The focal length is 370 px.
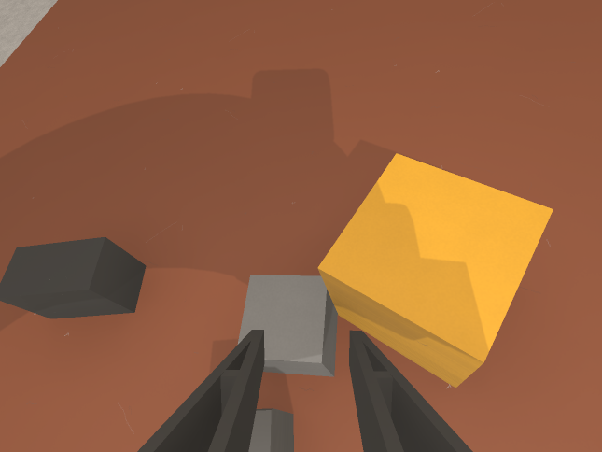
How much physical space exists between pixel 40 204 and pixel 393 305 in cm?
23.6

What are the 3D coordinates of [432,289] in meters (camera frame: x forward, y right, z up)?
(0.104, 0.038, -0.018)

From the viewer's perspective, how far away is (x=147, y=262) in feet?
0.638

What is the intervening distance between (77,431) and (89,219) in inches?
4.47

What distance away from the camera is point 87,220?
0.219 meters

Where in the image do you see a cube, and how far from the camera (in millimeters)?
(433,264), 107 millimeters

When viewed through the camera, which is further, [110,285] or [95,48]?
[95,48]

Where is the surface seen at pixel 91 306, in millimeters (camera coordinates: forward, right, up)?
(173, -98, -37)

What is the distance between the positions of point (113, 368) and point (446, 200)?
0.159 metres

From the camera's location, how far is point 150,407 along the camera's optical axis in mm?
157

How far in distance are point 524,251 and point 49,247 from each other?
192mm

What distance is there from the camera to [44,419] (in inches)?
6.47

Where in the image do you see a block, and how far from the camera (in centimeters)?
(292, 323), 13.0 centimeters

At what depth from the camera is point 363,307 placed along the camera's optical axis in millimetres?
121

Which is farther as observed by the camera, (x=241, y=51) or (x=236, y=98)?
(x=241, y=51)

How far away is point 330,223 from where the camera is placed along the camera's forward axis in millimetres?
182

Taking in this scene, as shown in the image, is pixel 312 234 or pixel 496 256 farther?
pixel 312 234

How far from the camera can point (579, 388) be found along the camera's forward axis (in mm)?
127

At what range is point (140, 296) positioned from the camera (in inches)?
7.28
